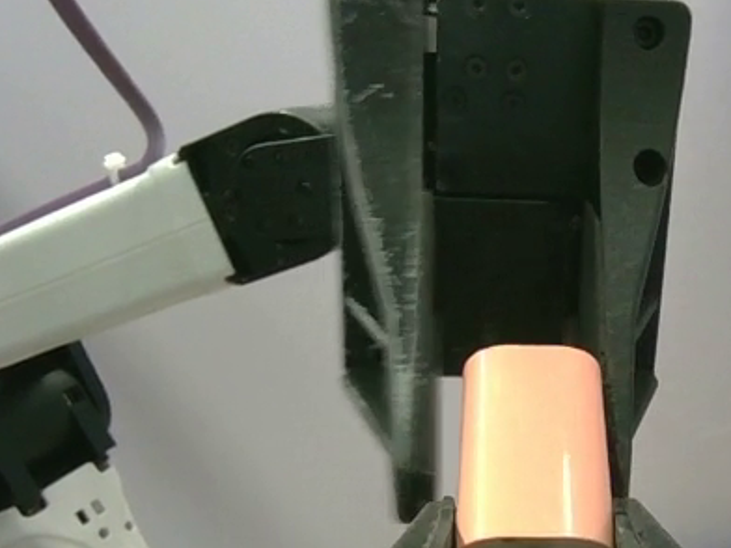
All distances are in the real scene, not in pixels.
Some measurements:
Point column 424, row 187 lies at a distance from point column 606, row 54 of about 56 mm.
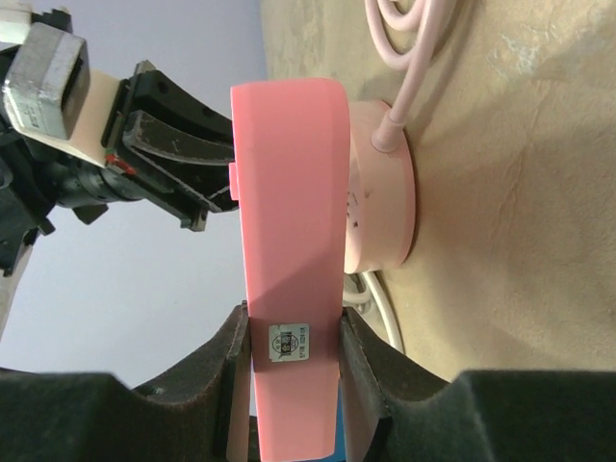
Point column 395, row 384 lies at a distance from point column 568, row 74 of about 97 mm.
